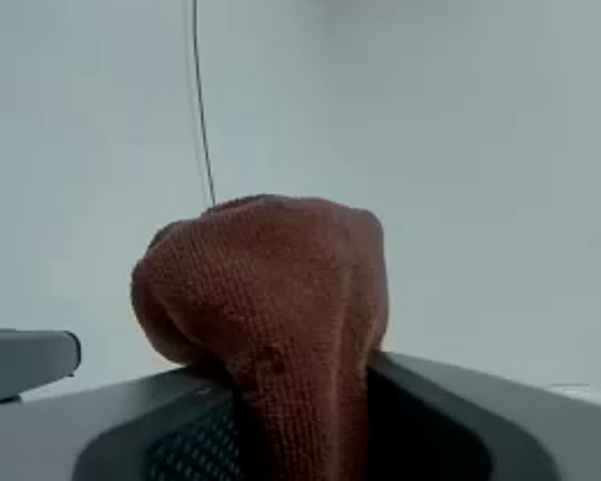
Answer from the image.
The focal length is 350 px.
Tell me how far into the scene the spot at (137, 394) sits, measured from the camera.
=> The camera is separated from the spot at (137, 394) by 8.0 cm.
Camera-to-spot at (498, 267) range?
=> The spot at (498, 267) has a depth from the camera of 107.5 cm.
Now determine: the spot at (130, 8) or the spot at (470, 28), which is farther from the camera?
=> Between the spot at (130, 8) and the spot at (470, 28), the one lying at greater depth is the spot at (470, 28).
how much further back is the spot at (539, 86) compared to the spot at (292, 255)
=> The camera's distance to the spot at (539, 86) is greater than its distance to the spot at (292, 255) by 85.9 cm.
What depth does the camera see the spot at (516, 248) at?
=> The image puts the spot at (516, 248) at a depth of 104.1 cm.
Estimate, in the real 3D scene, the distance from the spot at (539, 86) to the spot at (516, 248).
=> The estimated distance from the spot at (516, 248) to the spot at (539, 86) is 56.7 cm.
